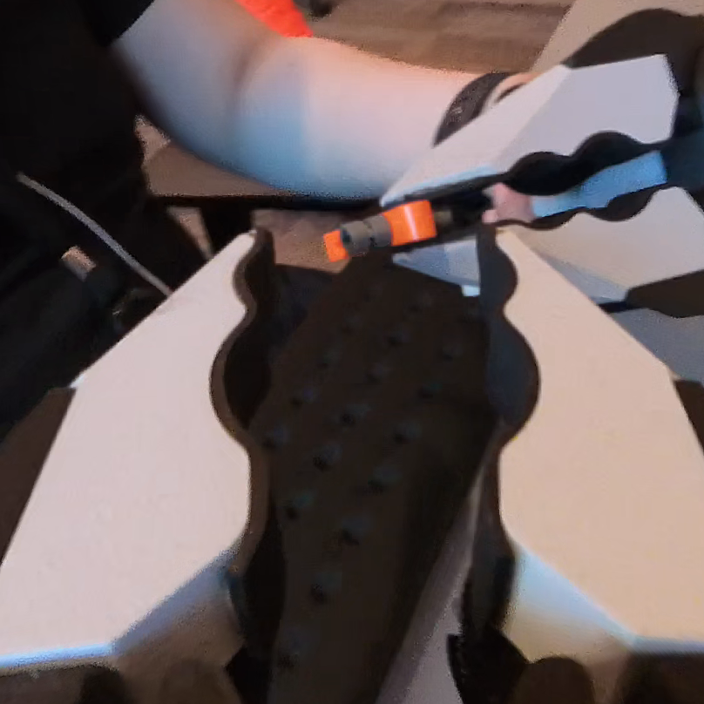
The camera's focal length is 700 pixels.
the depth at the spot at (246, 187)? Use a full sentence. The spot at (246, 187) lies at roughly 58.6 centimeters from the camera.
From where this photo was taken, how far away is the spot at (111, 636)? Use a full sentence. The distance between the lens and the spot at (111, 636) is 6.7 centimeters.
How far into the scene is the spot at (476, 44), counting from the camera? Use a full sentence. The photo places the spot at (476, 44) at a depth of 197.1 centimeters.
